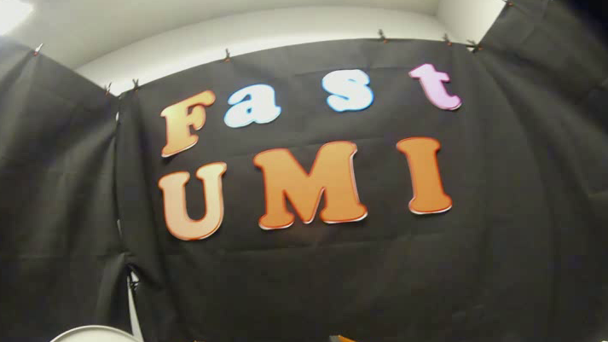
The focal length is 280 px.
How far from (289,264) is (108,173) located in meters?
1.055

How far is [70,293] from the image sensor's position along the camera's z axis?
70.4 cm

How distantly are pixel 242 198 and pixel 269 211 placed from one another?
0.423 ft

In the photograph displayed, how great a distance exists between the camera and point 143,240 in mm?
1130

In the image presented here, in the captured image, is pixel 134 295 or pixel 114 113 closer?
pixel 134 295

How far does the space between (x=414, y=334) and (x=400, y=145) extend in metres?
0.792

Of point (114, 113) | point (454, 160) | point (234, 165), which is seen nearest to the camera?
point (454, 160)

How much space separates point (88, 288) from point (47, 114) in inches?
36.09

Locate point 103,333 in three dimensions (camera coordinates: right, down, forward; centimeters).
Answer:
(-38.4, 33.4, 34.2)

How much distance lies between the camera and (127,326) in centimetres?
93.4

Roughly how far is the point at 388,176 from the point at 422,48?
0.825 m

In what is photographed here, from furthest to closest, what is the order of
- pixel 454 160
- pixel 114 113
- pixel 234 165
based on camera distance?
pixel 114 113
pixel 234 165
pixel 454 160

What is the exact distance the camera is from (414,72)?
1.128m

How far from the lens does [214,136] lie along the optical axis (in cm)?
118.4

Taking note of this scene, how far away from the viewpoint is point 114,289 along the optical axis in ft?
3.154

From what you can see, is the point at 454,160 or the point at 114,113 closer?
the point at 454,160

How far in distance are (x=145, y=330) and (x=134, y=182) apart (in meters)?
0.889

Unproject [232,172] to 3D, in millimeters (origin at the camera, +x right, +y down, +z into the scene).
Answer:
(-285, 2, 1103)

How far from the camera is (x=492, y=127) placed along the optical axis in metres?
0.987

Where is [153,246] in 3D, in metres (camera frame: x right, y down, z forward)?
(-0.713, 0.382, 1.143)

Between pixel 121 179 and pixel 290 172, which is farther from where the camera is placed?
pixel 121 179

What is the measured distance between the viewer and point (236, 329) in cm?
91.9

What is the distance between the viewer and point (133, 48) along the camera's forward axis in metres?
1.645
